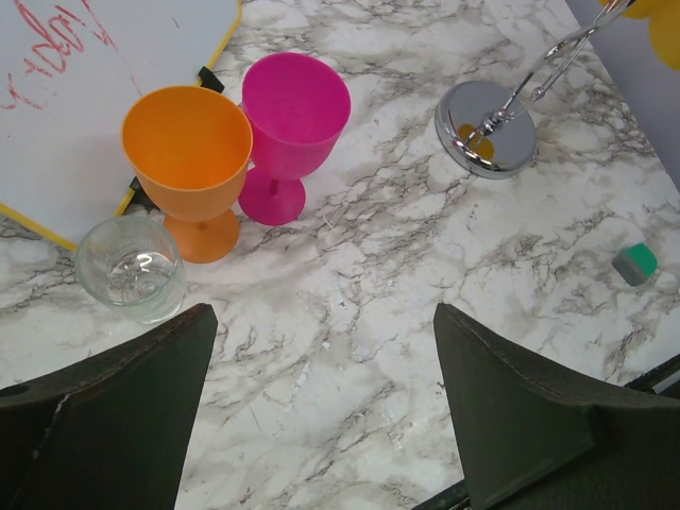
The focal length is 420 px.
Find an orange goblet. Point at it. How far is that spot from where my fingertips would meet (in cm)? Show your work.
Where the fingertips would meet: pixel (324, 313), depth ≈ 14.9 cm
Orange goblet: pixel (187, 137), depth ≈ 32.5 cm
Ahead = object depth − fingertip depth = 32.5 − 14.9 = 17.6 cm
Right of the fingertips ≈ -11.6 cm
Down from the fingertips ≈ -11.5 cm
Straight-line distance = √(ahead² + right² + down²) = √(17.6² + (-11.6)² + (-11.5)²) = 24.0 cm
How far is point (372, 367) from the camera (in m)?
0.434
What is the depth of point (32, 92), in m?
0.316
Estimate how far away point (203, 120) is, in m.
0.314
